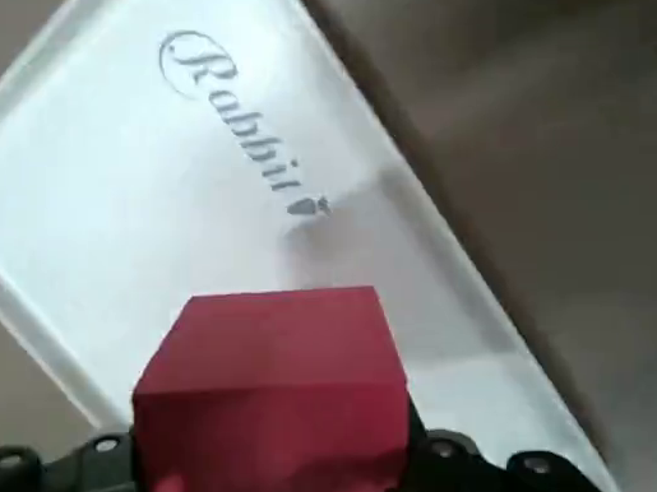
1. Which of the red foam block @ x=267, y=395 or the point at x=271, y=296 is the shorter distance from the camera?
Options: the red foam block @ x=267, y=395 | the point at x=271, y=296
the red foam block @ x=267, y=395
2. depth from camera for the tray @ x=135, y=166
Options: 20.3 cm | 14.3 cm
20.3 cm
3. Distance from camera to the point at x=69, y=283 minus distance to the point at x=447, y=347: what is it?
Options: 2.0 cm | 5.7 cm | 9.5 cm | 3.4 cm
3.4 cm
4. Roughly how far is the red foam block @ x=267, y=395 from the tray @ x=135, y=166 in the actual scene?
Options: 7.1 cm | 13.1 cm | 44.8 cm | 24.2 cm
13.1 cm
